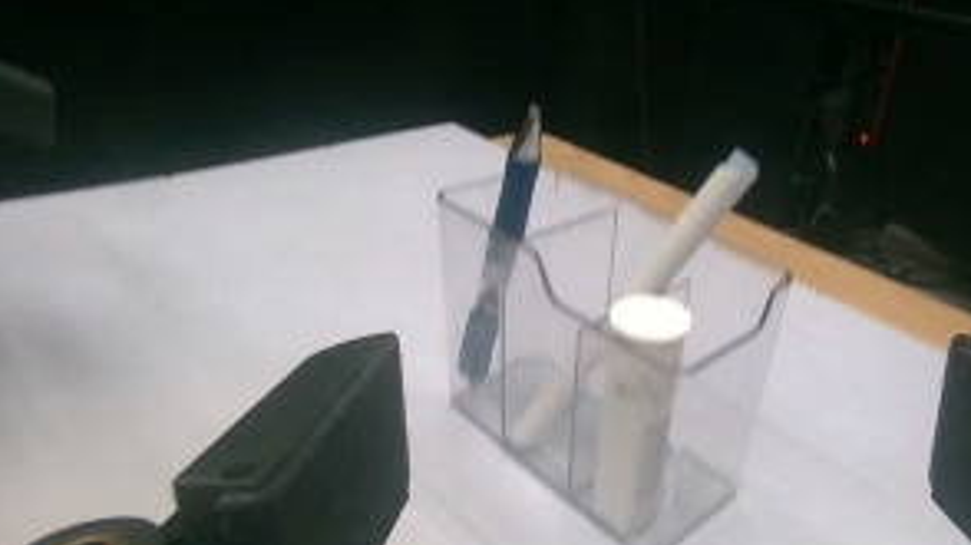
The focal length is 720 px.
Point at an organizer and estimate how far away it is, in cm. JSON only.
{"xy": [592, 236], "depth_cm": 29.2}
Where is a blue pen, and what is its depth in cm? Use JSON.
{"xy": [526, 153], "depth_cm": 23.7}
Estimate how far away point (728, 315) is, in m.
0.267
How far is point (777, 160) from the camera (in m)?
1.664
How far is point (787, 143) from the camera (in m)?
1.643
